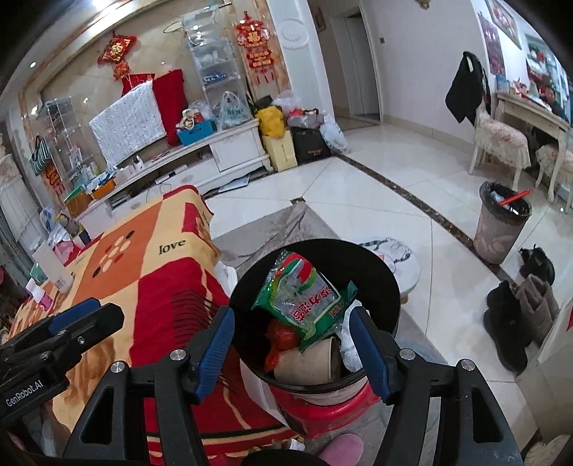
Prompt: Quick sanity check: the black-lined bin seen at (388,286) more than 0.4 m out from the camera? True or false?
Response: False.

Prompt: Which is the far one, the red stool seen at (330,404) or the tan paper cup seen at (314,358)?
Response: red stool

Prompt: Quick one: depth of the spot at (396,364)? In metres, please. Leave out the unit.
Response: 0.068

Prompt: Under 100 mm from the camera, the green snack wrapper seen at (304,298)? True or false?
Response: False.

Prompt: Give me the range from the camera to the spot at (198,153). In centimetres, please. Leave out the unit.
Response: 172.7

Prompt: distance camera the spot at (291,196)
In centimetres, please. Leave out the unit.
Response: 141.5

